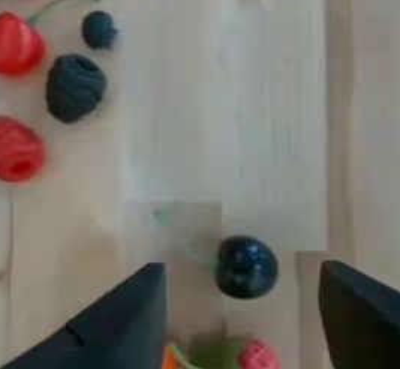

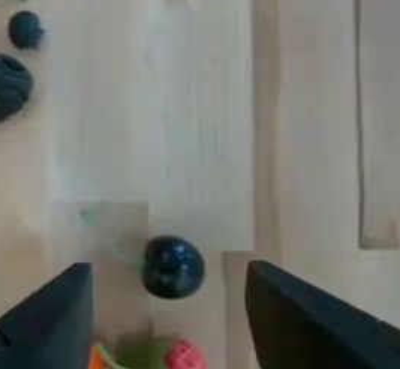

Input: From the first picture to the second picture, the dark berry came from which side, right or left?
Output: right
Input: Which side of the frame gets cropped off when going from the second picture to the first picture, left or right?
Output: right
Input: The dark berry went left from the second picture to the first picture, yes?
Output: no
